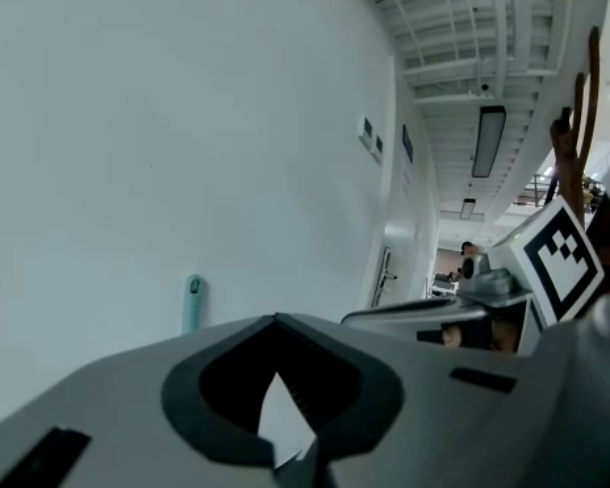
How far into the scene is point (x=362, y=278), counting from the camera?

73.9 cm.

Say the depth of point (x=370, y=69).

62.8 cm.

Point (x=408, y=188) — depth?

114.1 cm.

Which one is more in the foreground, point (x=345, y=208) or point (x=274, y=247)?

Point (x=274, y=247).

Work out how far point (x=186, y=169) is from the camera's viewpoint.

21.8 cm.

